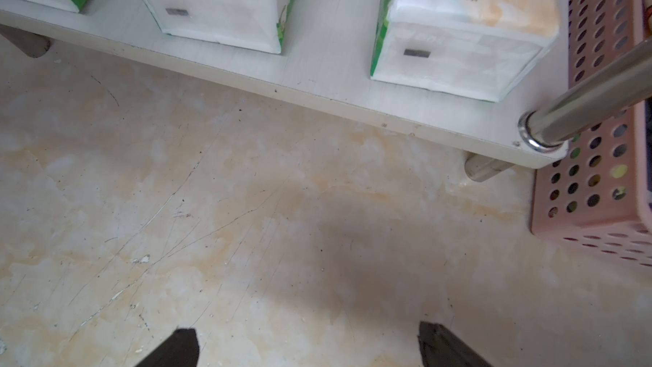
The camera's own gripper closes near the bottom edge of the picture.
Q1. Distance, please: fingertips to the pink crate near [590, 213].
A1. 21.9 cm

